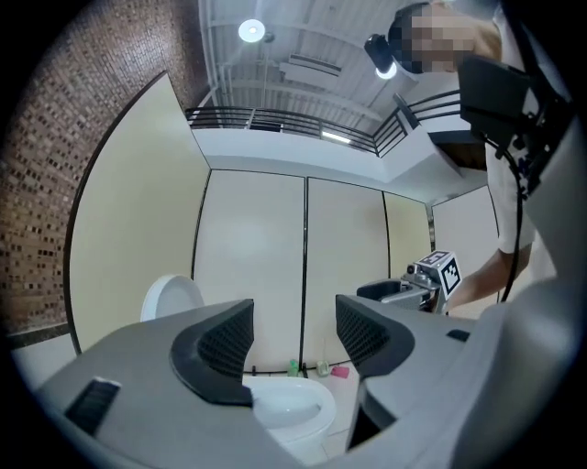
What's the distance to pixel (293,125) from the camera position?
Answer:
234.9 cm
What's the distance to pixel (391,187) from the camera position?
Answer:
227.2 cm
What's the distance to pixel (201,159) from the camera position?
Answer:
85.3 cm
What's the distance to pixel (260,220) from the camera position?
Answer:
106.0 cm
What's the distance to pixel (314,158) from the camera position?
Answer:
200.2 cm
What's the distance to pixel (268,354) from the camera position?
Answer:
87.2 cm
